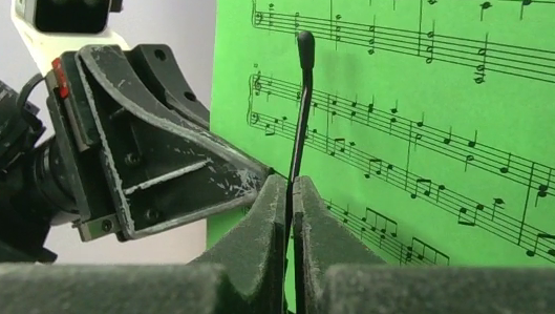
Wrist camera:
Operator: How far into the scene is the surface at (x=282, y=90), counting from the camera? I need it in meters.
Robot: 0.180 meters
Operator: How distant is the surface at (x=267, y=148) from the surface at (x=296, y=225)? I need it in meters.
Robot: 0.090 meters
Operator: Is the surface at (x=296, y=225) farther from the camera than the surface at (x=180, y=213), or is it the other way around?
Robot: the surface at (x=180, y=213)
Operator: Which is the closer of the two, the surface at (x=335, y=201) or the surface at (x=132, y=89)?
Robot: the surface at (x=335, y=201)
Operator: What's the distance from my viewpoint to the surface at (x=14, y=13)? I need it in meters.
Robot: 0.249 meters
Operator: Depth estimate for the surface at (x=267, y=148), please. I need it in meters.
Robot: 0.194 meters
